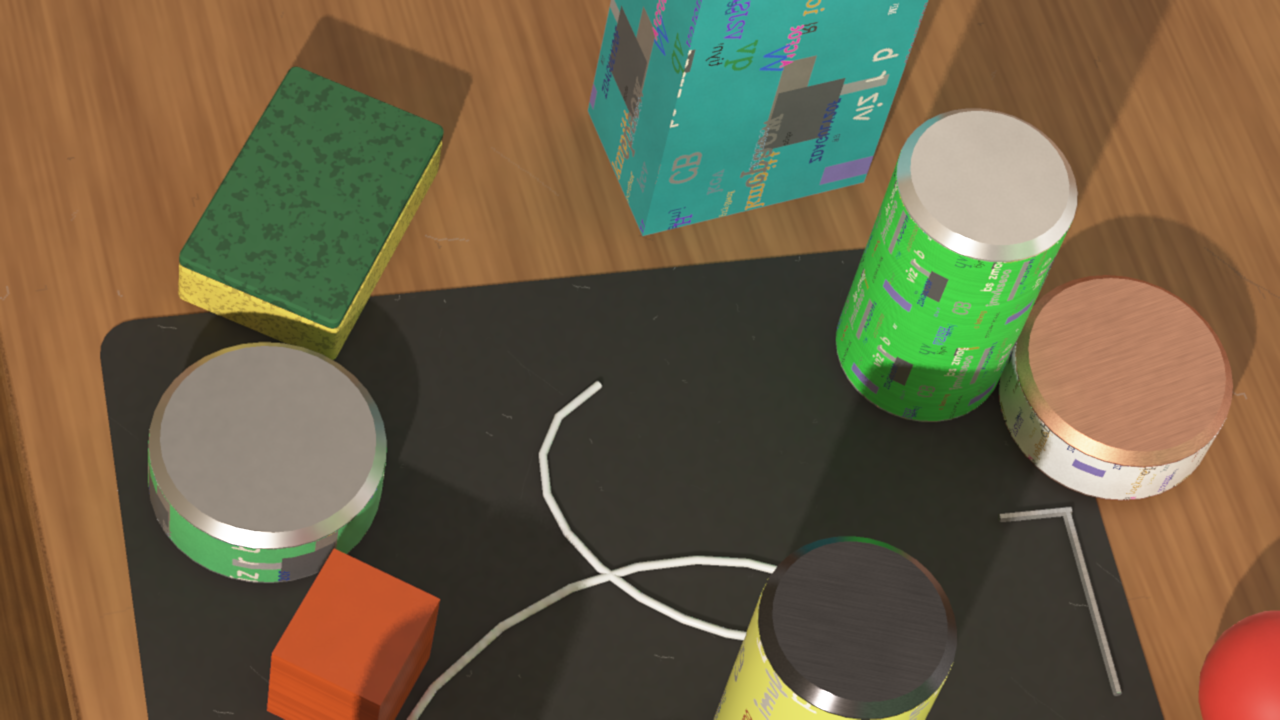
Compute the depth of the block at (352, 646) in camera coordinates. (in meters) 1.054 meters
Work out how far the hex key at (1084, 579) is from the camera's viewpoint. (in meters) 1.158 meters
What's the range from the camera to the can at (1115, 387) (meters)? 1.166 meters
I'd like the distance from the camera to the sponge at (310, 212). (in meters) 1.163 meters
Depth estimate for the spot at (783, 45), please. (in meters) 1.132 meters
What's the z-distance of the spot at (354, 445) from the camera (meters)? 1.108 meters
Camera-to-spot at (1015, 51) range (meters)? 1.290 meters
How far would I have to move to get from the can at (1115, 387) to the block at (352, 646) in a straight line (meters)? 0.312 meters
